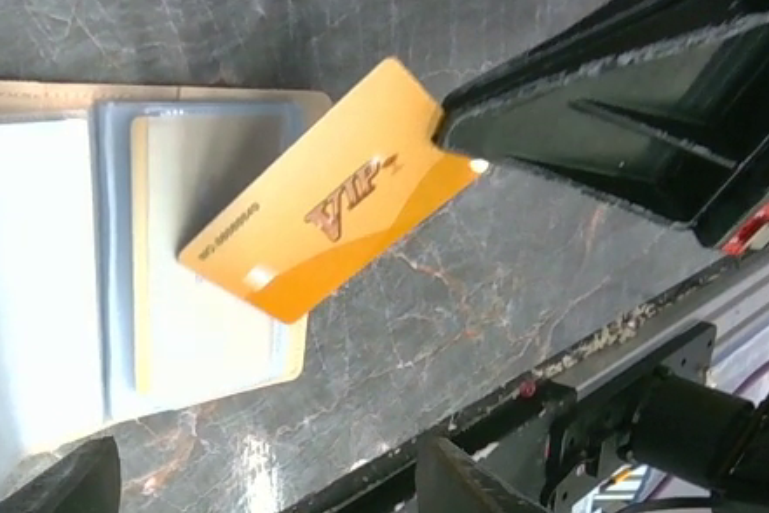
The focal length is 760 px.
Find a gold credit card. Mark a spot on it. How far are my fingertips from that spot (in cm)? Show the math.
Where the fingertips would meet: at (267, 456), depth ≈ 14.9 cm
Gold credit card: at (365, 177), depth ≈ 21.9 cm
Ahead = object depth − fingertip depth = 21.9 − 14.9 = 7.0 cm
Right of the fingertips ≈ 2.7 cm
Down from the fingertips ≈ -7.2 cm
Straight-line distance = √(ahead² + right² + down²) = √(7.0² + 2.7² + (-7.2)²) = 10.4 cm
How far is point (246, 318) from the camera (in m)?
0.257
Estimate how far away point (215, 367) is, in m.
0.255
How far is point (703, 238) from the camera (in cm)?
21.9
